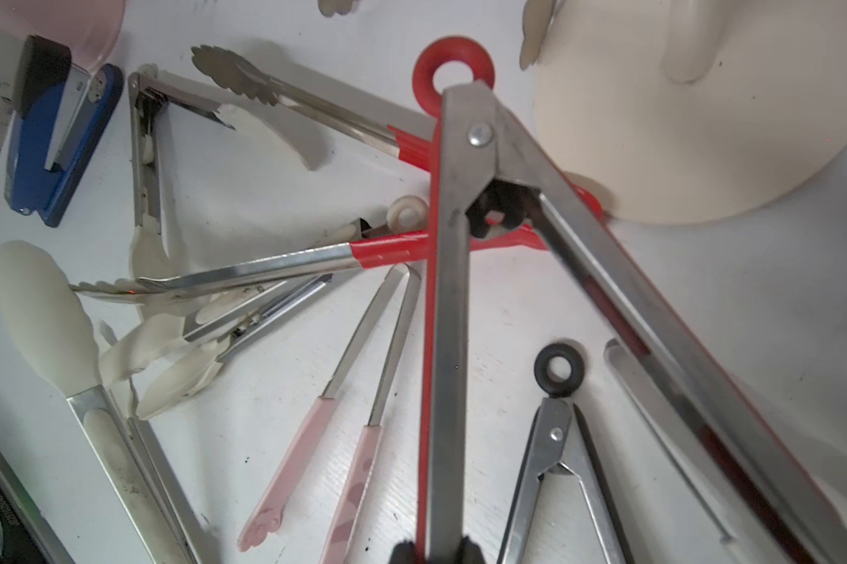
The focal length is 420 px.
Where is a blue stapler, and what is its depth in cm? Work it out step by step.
Location: (64, 100)
Edge pixels: (15, 210), (73, 67)
Size in pixels = √((73 − 15)² + (210 − 67)²) = 154 px
Real size ≈ 13.4 cm
Depth = focal length × real size / size in pixels = 420 × 13.4 / 154 = 36.5 cm
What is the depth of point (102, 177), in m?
0.387
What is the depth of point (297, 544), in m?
0.258
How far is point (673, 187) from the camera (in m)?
0.189
